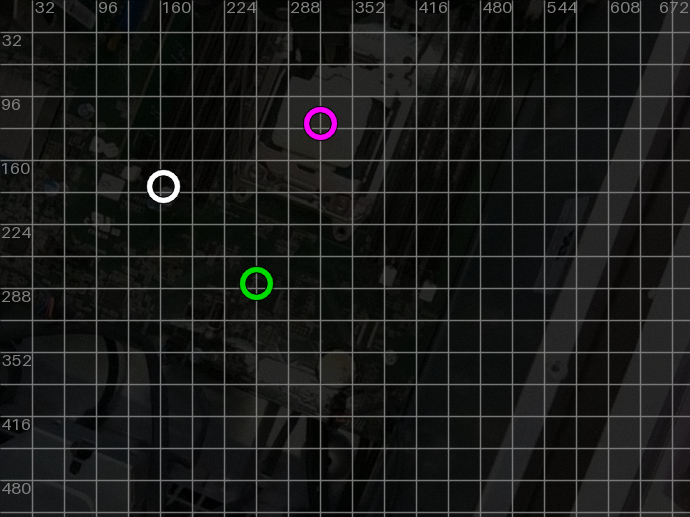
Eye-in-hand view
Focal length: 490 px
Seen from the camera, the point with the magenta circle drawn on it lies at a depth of 24.3 cm.
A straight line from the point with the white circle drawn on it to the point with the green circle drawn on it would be 6.8 cm long.
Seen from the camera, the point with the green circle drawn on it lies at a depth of 25.7 cm.
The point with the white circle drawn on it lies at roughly 24.5 cm from the camera.
